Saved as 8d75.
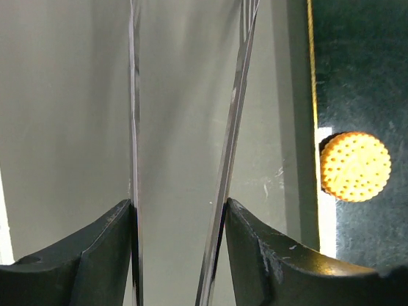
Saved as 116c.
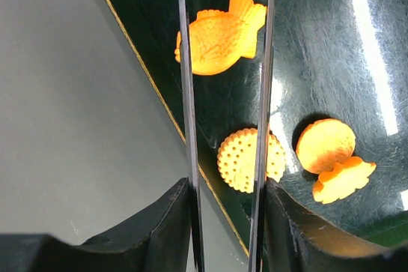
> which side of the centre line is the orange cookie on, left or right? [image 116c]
right
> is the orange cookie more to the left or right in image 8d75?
right
